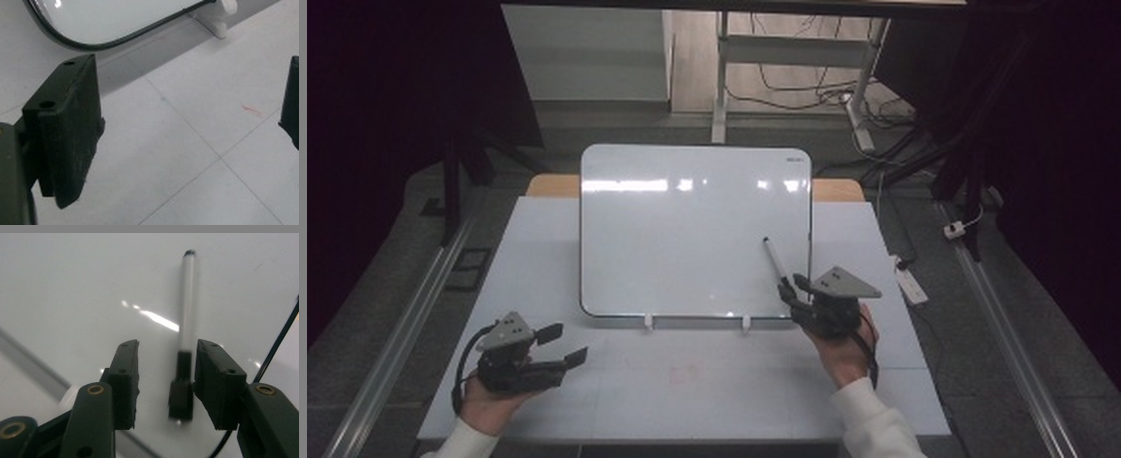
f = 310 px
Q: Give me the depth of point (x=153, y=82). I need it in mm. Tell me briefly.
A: Roughly 196 millimetres from the viewpoint.
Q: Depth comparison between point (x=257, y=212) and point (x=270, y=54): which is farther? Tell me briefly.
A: I'd go with point (x=270, y=54).
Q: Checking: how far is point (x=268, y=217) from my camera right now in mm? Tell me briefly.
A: Maybe 155 millimetres.
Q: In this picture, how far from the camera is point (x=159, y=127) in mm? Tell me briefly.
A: Looks like 179 millimetres.
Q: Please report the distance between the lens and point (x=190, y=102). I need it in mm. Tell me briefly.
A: About 191 millimetres.
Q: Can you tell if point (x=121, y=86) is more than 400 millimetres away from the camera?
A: Nope
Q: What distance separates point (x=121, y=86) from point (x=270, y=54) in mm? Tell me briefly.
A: Best guess: 116 millimetres.
